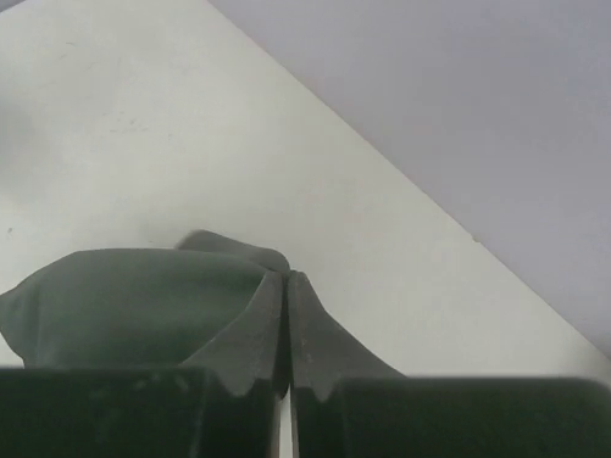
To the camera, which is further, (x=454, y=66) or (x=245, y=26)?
(x=245, y=26)

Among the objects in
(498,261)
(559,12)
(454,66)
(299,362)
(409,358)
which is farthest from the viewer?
(498,261)

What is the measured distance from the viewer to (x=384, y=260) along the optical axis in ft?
2.029

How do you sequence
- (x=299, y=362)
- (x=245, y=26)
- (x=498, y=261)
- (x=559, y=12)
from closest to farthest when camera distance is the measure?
(x=299, y=362) < (x=559, y=12) < (x=498, y=261) < (x=245, y=26)

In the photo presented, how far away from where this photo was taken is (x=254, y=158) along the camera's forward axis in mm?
646

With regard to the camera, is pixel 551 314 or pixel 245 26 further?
pixel 245 26

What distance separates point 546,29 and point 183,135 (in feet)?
1.436

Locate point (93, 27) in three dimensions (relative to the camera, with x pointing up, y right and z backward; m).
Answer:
(0.299, -0.314, -0.693)

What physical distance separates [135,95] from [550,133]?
518 millimetres

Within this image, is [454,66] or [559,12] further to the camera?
[454,66]

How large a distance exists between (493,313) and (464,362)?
0.259 ft

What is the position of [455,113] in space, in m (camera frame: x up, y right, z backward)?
(0.130, 0.169, -0.545)

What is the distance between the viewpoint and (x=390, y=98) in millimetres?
601

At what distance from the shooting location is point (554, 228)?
1.792 ft

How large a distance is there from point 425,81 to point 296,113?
0.675 ft

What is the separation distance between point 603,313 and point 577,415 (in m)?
0.640

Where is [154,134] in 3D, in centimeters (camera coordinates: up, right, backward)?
(12.7, -20.4, -63.5)

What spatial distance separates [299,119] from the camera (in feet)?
2.250

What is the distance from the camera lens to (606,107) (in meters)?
0.424

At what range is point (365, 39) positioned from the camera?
57.1 centimetres

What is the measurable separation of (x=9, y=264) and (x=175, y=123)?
0.273 meters

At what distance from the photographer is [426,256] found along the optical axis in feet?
2.068

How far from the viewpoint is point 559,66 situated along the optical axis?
432mm
